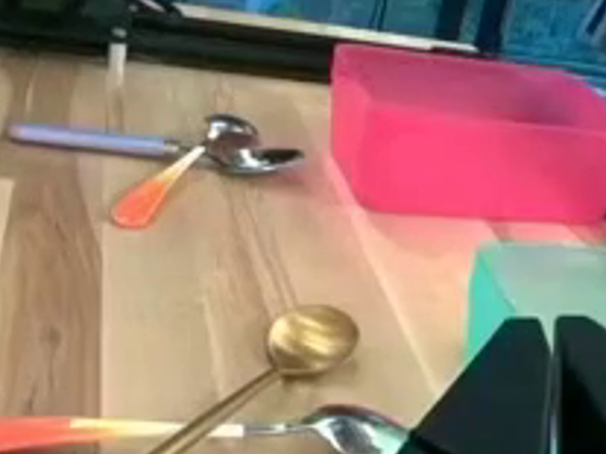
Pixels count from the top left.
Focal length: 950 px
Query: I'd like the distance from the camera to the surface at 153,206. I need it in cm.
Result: 51.9
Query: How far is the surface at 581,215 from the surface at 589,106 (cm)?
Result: 9.4
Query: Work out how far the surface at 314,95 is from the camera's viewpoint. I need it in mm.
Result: 735
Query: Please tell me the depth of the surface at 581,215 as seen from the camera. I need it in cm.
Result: 58.8
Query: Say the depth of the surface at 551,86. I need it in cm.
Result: 66.7
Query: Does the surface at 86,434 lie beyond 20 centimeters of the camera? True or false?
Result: true
